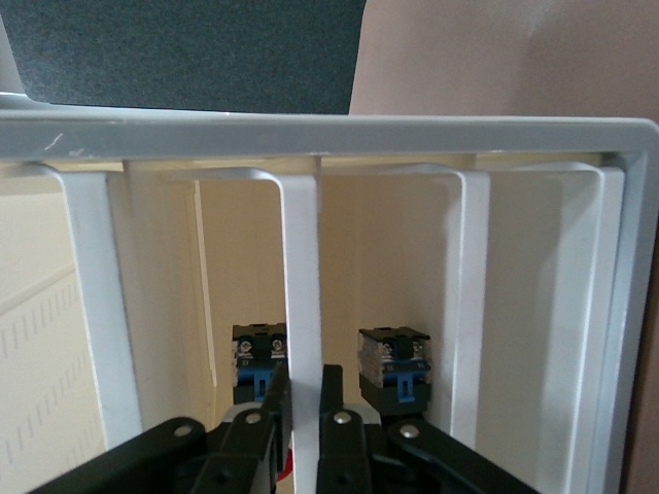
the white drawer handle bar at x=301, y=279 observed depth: 0.138 m.
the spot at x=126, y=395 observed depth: 0.128 m.
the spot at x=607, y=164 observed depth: 0.172 m.
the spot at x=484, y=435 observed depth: 0.247 m.
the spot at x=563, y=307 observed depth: 0.197 m.
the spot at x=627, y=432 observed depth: 0.196 m.
